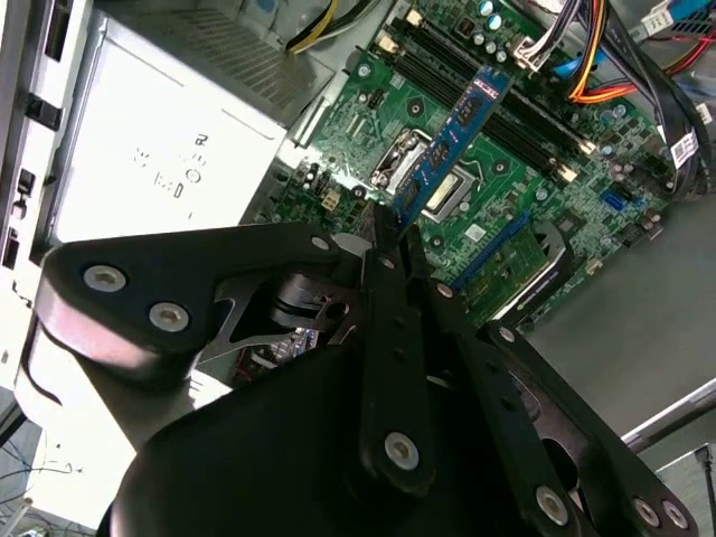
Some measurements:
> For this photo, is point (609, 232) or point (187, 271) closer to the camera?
Point (187, 271), by the look of it.
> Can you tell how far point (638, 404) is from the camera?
Depth: 25.2 cm.
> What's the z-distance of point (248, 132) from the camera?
It's roughly 18.1 cm from the lens.
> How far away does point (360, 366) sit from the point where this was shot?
Maybe 8.1 cm.
